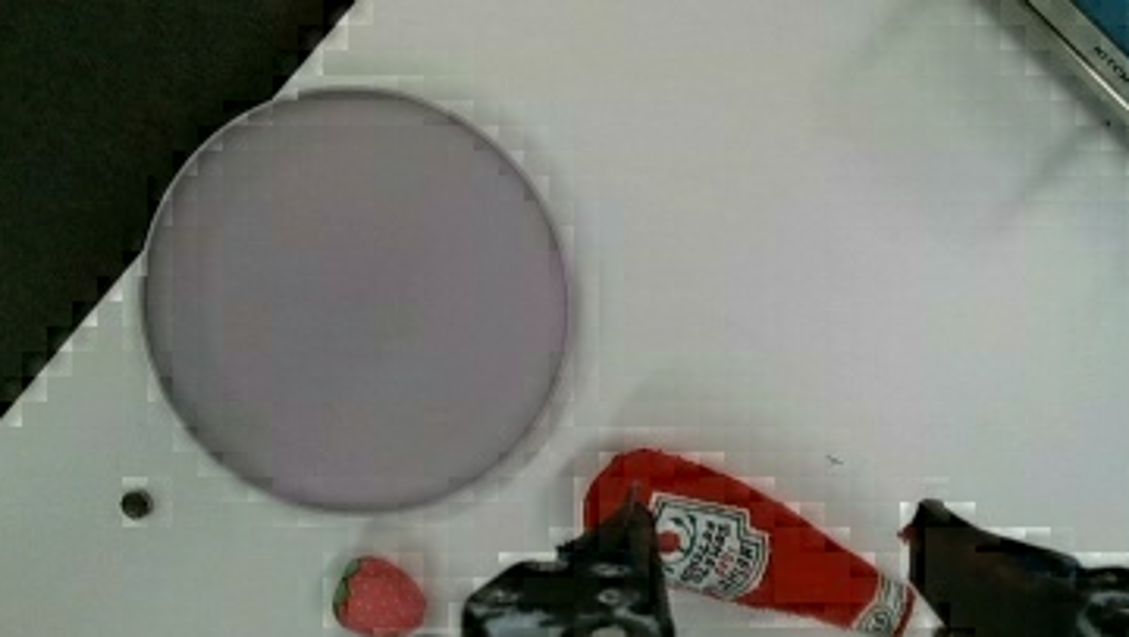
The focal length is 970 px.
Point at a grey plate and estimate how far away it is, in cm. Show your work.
Location: (355, 299)
Endpoints: (142, 299), (569, 299)
Size in pixels = 569 - 142 = 427 px
True size ≈ 23.9 cm
Depth = focal length * true size / size in pixels = 970 * 23.9 / 427 = 54.3 cm
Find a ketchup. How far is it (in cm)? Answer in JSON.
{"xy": [744, 553], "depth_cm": 54.1}
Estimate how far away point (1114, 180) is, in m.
0.597
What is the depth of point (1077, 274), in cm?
59.5
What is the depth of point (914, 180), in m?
0.595
